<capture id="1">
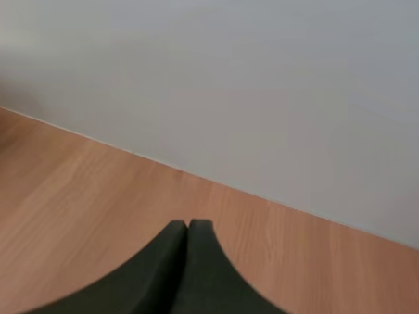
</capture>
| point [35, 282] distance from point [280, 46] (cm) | 32.6 |
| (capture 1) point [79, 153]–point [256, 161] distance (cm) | 23.4 |
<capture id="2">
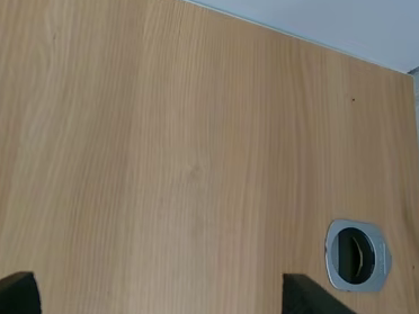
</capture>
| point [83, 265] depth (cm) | 32.8 |
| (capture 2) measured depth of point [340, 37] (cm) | 46.3 |
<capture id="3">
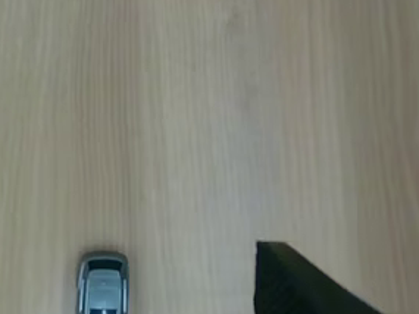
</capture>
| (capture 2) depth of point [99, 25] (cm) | 38.1 |
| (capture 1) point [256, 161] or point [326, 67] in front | point [326, 67] |
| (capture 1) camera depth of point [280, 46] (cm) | 37.1 |
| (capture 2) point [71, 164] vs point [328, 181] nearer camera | point [71, 164] |
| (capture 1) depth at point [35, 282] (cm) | 33.5 |
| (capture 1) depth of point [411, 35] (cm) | 33.1 |
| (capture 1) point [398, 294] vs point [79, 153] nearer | point [398, 294] |
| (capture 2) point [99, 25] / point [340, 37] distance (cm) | 24.8 |
